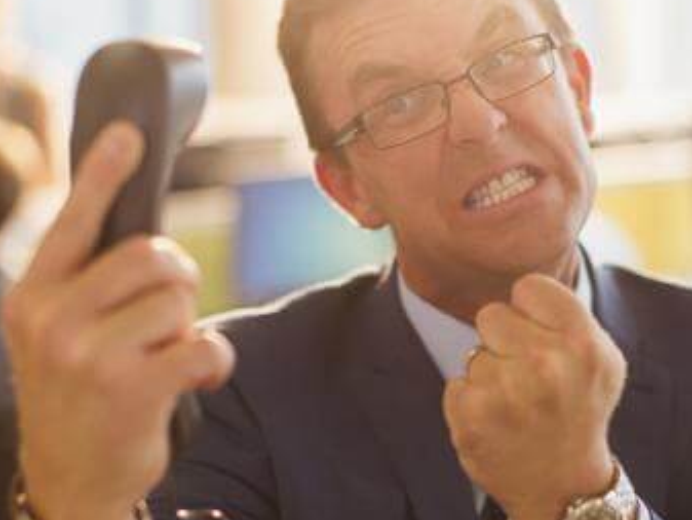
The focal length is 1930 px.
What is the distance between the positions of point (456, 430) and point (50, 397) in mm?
254

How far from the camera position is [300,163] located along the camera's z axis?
17.5ft

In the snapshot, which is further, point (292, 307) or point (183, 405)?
point (292, 307)

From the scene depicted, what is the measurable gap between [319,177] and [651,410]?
0.99 ft

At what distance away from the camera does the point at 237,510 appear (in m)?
1.37

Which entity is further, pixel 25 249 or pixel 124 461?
pixel 25 249

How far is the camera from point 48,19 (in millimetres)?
12630

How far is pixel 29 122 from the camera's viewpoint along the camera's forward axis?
21.1ft

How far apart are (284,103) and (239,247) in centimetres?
214

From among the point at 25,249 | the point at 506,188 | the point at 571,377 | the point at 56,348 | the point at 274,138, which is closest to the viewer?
the point at 56,348

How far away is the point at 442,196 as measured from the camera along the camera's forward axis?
1.30m

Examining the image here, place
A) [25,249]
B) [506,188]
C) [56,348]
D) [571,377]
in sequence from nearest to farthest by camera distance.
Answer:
1. [56,348]
2. [571,377]
3. [506,188]
4. [25,249]

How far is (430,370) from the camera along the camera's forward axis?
1.44 metres

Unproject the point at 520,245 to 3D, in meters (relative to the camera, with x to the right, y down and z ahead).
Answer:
(0.12, -0.01, 1.28)

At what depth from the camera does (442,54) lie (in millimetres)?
1304

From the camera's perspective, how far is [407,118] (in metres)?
1.32

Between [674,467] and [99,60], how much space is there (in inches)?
24.2

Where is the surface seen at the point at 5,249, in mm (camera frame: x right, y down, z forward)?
(-781, -23, 4471)

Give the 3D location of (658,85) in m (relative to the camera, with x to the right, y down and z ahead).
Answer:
(1.49, -0.84, 9.16)

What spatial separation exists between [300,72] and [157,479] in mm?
514

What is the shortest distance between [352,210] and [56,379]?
1.96ft

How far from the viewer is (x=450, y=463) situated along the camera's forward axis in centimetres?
140

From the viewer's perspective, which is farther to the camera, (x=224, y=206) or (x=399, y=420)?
(x=224, y=206)
